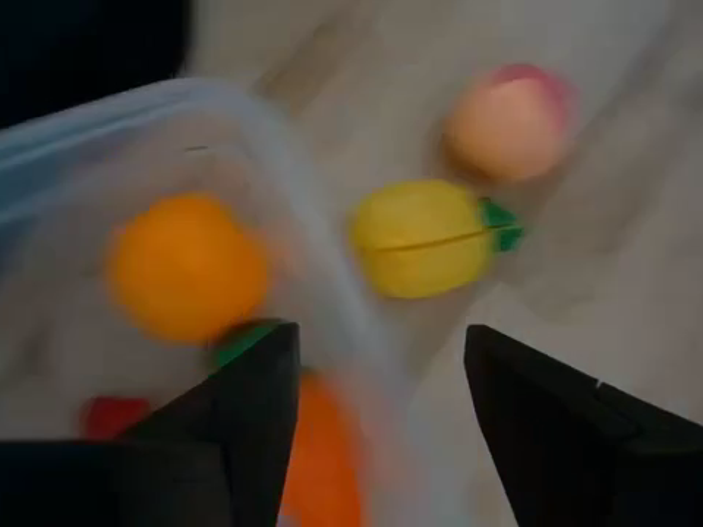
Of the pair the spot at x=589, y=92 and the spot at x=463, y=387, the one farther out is the spot at x=589, y=92.
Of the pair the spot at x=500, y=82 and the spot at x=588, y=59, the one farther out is the spot at x=588, y=59.
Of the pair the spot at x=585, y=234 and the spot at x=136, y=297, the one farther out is the spot at x=585, y=234.
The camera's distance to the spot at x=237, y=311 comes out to 16.3 cm.
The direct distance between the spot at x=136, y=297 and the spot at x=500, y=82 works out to 16.1 cm.
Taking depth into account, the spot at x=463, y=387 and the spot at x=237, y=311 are 11.7 cm apart.
